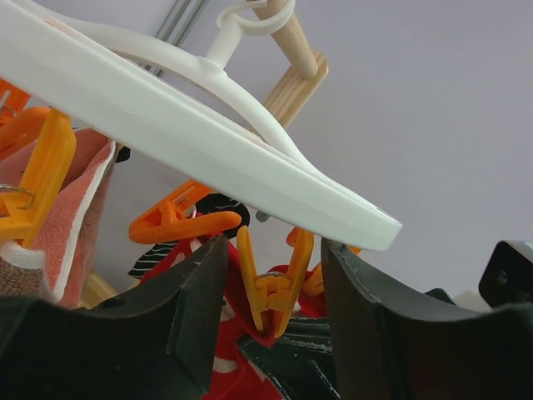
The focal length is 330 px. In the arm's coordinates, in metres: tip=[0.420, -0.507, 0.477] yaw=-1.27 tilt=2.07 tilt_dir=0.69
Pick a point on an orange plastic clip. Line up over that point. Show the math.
Orange plastic clip: pixel (22, 212)
Going straight down, the gripper lands at: (245, 280)
Offset right in the picture ≈ -0.079 m
Offset up in the picture ≈ -0.046 m, after correcting for the viewing angle (in raw pixels, the point is above the landing spot)
Picture right, in the arm's axes = (cos(yaw), sin(yaw)) = (cos(-1.27), sin(-1.27)) = (0.296, -0.955)
Picture up, in the arm's axes = (-sin(yaw), cos(yaw)) = (0.955, 0.296)
Move = offset right × picture right + offset up × picture up = -0.079 × (0.296, -0.955) + (-0.046) × (0.955, 0.296) = (-0.067, 0.062) m
Target = tip + move = (0.420, -0.507) + (-0.067, 0.062) = (0.353, -0.445) m
Distance to move = √((-0.067)² + 0.062²) = 0.091 m
Lined up before moving (within 0.02 m)? 0.091 ≥ 0.02, so no
